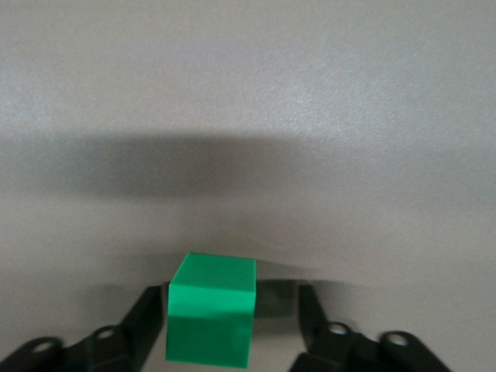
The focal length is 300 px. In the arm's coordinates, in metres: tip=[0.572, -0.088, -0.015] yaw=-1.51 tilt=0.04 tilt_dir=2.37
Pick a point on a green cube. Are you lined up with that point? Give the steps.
Green cube: pixel (211, 316)
Spot straight below the gripper: (230, 296)
Offset right in the picture ~ -0.004 m
Offset up in the picture ~ 0.014 m, ignoring height (the point only appears below the landing spot because of the viewpoint)
Picture right, in the arm's axes = (cos(yaw), sin(yaw)) = (cos(-1.51), sin(-1.51)) = (0.061, -0.998)
Picture up, in the arm's axes = (-sin(yaw), cos(yaw)) = (0.998, 0.061)
Move = offset right * picture right + offset up * picture up = -0.004 * (0.061, -0.998) + 0.014 * (0.998, 0.061) = (0.014, 0.005) m
Target = tip + move = (0.572, -0.088) + (0.014, 0.005) = (0.586, -0.083) m
Length of the move = sqrt(0.014**2 + 0.005**2) = 0.015 m
Lined up (within 0.02 m)? 0.015 < 0.02, so yes
